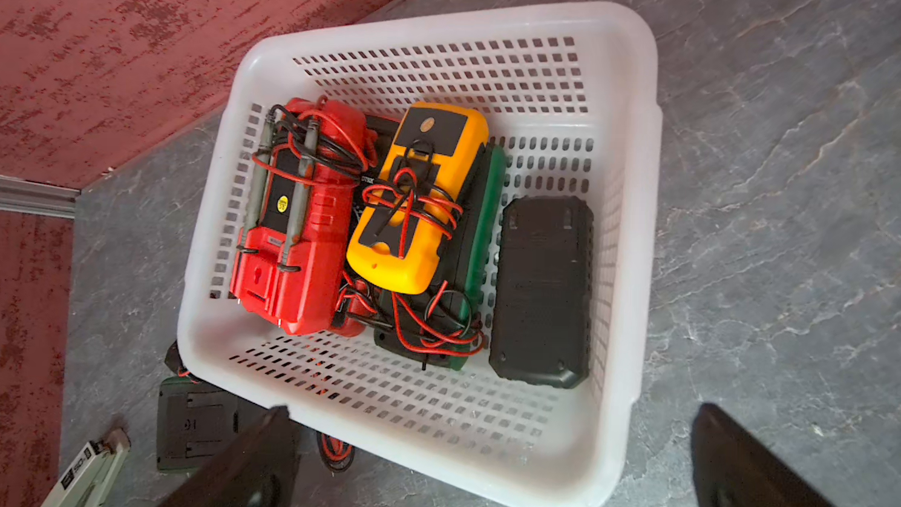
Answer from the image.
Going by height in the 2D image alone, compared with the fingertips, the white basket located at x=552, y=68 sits higher.
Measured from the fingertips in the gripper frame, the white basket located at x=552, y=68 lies 1.7 inches right, 1.4 inches up and 9.2 inches forward.
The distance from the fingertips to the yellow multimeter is 9.3 inches.
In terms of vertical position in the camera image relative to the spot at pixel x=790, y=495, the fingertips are further up.
